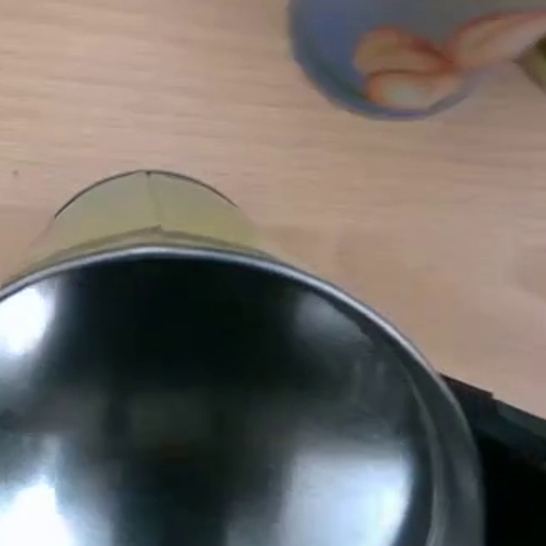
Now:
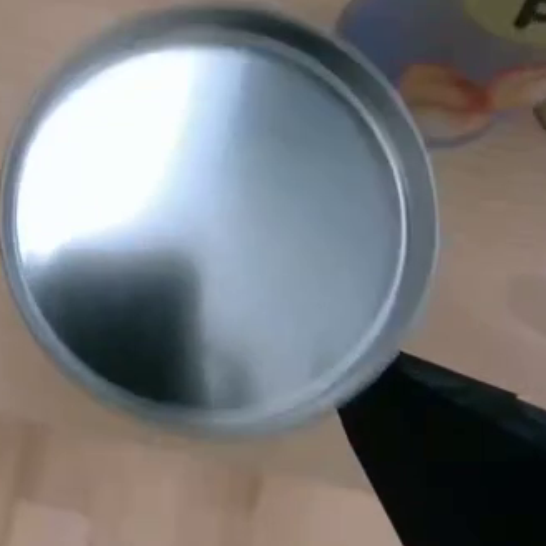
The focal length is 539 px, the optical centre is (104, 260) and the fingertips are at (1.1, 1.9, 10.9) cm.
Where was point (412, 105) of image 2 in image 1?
[372, 78]
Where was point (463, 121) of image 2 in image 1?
[434, 86]
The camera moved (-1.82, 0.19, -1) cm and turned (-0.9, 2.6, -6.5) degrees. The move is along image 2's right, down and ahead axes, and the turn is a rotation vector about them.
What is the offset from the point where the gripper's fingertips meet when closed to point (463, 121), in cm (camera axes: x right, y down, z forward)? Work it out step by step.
Same point in image 1: (434, 86)
Lens distortion: small
Corrected for the turn = (434, 86) rotated by (0.9, -2.6, 6.5) degrees = (420, 118)
Shift in x = 420 − 463 = -43 px
Pixels from centre = 420 − 104 = 316 px
Depth = (focal length × move right − pixels from centre × move ahead) / shift = (539 × (-1.82) − 316 × (-1)) / (-43) = (-980.98 − (-316)) / (-43) = -664.98 / (-43) = 15.5 cm
Right of the camera ≈ 10.5 cm
Down from the camera ≈ -4.0 cm
From the fingertips = (right, down, depth) − fingertips = (10.5, -4.0, 15.5) − (1.1, 1.9, 10.9) = (9.4, -5.9, 4.6) cm
Would the fingertips close on that exact spot? no
